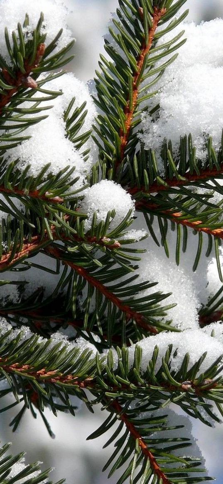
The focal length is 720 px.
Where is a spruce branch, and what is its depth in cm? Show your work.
Position in the image: (137, 79)
Opposite edges: (115, 170), (156, 6)
Size in the image = √((156 − 115)² + (170 − 6)²) = 169 px
Actual size ≈ 8.0 cm
Distance from the camera = focal length × actual size ÷ size in the image = 720 × 8.0 ÷ 169 = 34.1 cm
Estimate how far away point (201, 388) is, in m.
0.314
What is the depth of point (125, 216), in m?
0.324
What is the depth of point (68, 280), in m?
0.354
